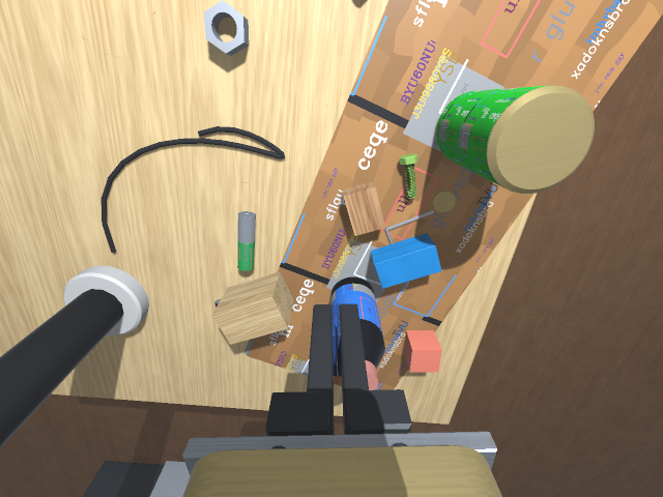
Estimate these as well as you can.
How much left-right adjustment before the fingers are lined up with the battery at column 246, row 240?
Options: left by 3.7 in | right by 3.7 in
left by 3.7 in
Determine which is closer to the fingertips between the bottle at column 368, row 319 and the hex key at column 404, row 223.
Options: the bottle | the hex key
the bottle
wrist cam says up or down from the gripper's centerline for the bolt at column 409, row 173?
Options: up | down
up
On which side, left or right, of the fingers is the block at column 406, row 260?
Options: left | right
right
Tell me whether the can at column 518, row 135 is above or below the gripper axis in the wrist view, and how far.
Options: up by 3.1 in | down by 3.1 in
up by 3.1 in
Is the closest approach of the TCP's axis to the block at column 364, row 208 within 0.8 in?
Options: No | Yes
No
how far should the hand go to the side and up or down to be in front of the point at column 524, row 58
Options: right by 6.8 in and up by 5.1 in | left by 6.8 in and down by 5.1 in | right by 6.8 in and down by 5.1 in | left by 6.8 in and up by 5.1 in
right by 6.8 in and up by 5.1 in
